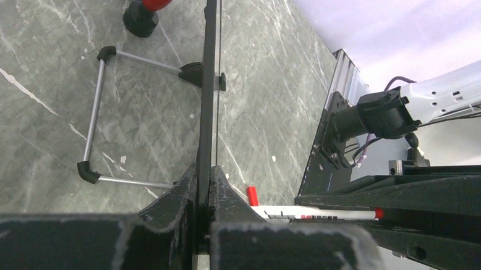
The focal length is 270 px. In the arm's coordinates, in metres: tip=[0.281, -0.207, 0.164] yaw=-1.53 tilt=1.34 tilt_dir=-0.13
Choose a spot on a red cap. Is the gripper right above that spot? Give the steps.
Red cap: at (250, 189)
Where the gripper would land: (120, 204)
Offset right in the image ≈ 0.176 m
Offset up in the image ≈ 0.038 m
Image right, in the arm's axes = (cos(yaw), sin(yaw)) = (cos(-1.53), sin(-1.53)) = (0.041, -0.999)
Image up, in the arm's axes = (-sin(yaw), cos(yaw)) = (0.999, 0.041)
Move = offset right × image right + offset up × image up = 0.176 × (0.041, -0.999) + 0.038 × (0.999, 0.041) = (0.045, -0.174) m
Goal = tip + move = (0.281, -0.207) + (0.045, -0.174) = (0.326, -0.381) m
Length of the move = √(0.045² + (-0.174)²) = 0.180 m
Lined up (within 0.02 m)? 0.180 ≥ 0.02, so no
